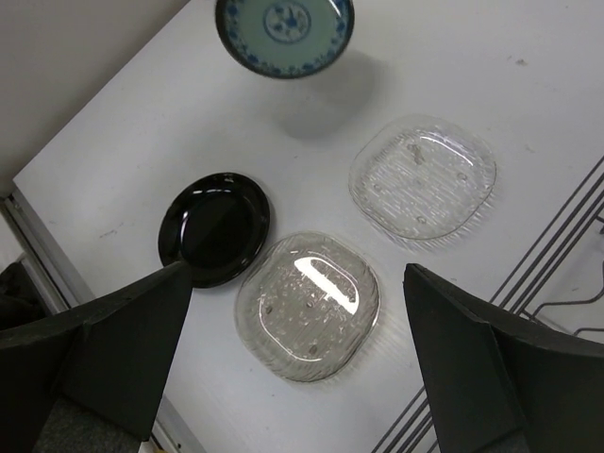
1. Of the blue-green patterned plate at (279,38) and the dish rack at (554,288), which is closer to the fingertips on the gripper?
The dish rack
2. Which side should the glossy black plate at (214,226) be moved toward, right or left in this photo, to come in line with the gripper?
Right
3. To drag the blue-green patterned plate at (279,38) across to the glossy black plate at (214,226), does it go up or down in the image?
Down
